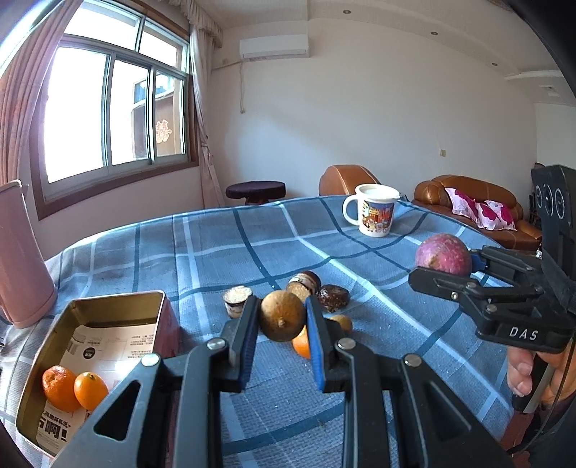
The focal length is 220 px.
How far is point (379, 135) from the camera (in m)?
2.126
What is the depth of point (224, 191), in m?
2.517
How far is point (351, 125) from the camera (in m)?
2.121
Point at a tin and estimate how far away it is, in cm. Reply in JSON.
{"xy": [107, 300], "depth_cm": 19.1}
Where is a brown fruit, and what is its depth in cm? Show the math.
Position in the image: (282, 316)
Edge pixels: (282, 289), (282, 342)
Apparent size = 342 − 289 = 53 px
Physical size ≈ 2.7 cm
Distance from the camera = focal length × physical size ÷ apparent size = 220 × 2.7 ÷ 53 = 11.2 cm
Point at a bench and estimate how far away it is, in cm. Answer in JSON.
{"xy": [256, 190], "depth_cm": 202.5}
